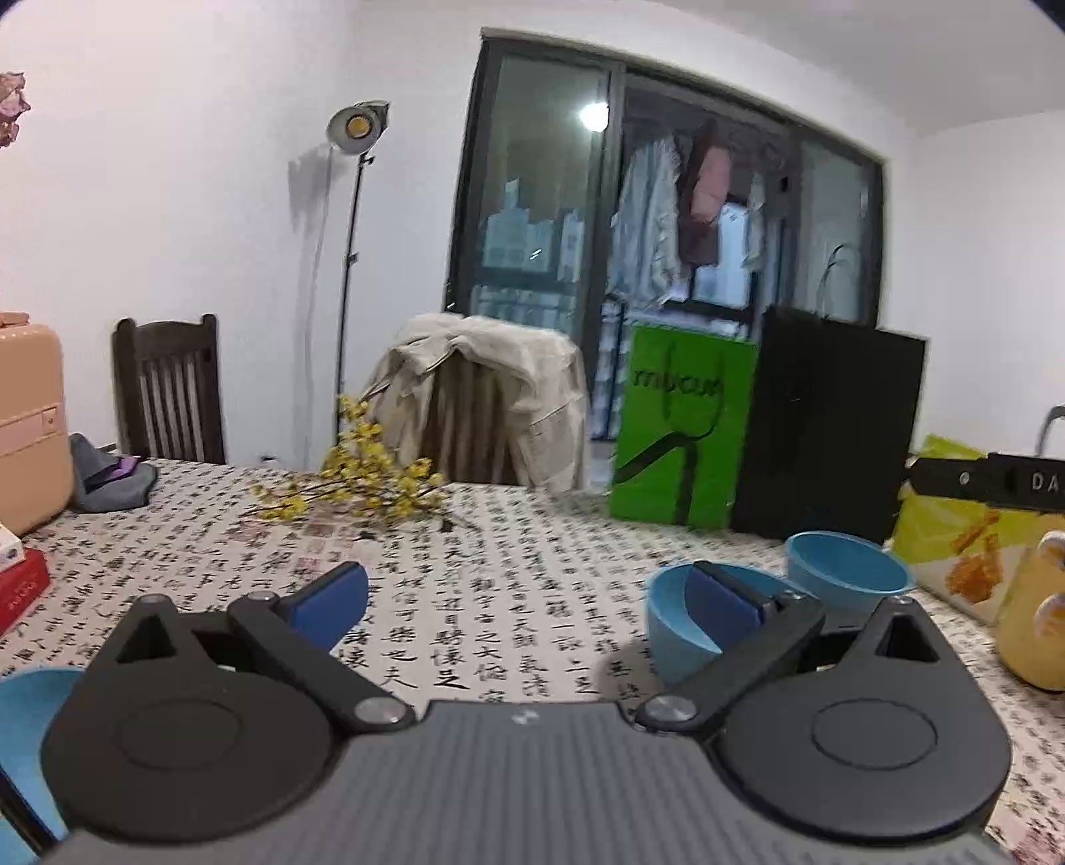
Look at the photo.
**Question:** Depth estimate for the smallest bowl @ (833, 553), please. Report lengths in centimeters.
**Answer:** The depth is 49.4 cm.

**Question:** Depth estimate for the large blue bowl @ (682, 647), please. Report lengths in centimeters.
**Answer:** The depth is 30.3 cm.

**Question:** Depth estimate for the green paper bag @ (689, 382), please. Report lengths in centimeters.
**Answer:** The depth is 65.4 cm.

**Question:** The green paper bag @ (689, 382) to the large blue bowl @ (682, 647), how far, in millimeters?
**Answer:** Somewhere around 431 mm.

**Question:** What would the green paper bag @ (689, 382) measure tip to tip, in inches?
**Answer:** Best guess, 10.8 in.

